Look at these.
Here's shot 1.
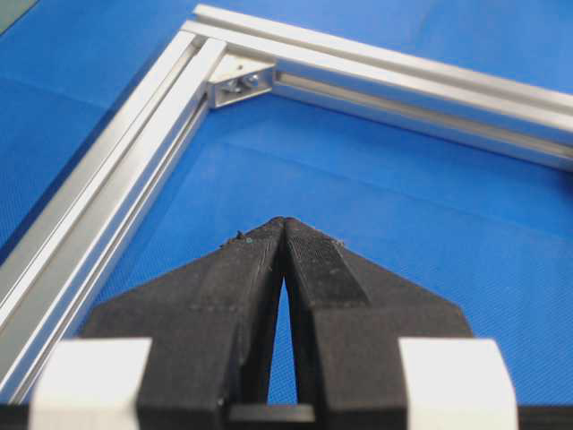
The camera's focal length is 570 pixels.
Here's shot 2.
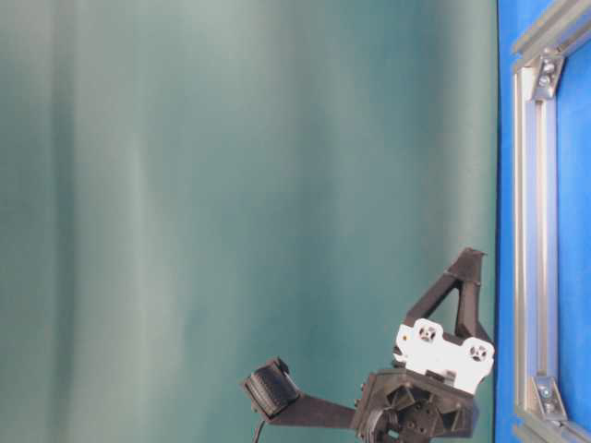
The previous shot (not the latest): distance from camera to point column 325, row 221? About 11.0 inches.
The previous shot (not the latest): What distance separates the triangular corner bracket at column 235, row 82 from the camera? About 12.3 inches.
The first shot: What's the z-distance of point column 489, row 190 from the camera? About 11.8 inches.
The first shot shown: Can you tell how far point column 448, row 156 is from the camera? About 12.3 inches.
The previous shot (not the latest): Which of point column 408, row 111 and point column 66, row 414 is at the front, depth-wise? Point column 66, row 414.
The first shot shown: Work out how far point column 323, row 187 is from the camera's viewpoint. About 11.5 inches.
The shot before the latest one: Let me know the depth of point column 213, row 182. About 11.3 inches.
